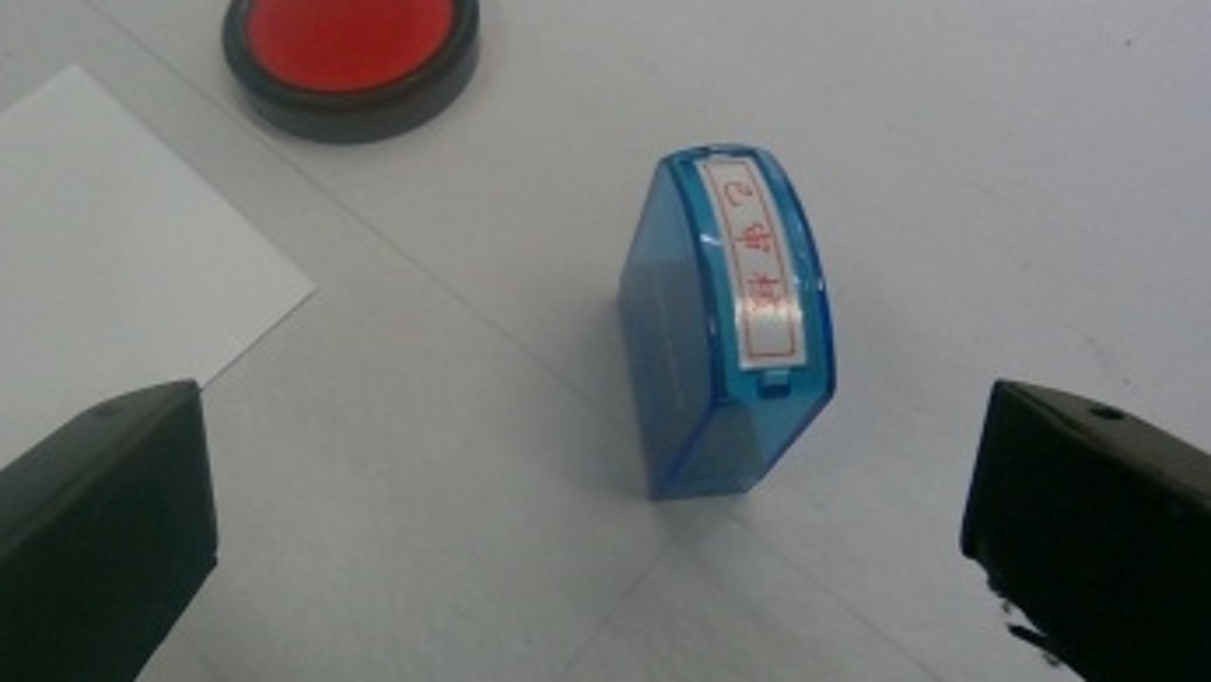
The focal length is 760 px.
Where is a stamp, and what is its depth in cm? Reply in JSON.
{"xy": [729, 323], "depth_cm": 11.3}
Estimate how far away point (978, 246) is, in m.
0.182
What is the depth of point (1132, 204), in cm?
18.6
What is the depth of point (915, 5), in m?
0.216
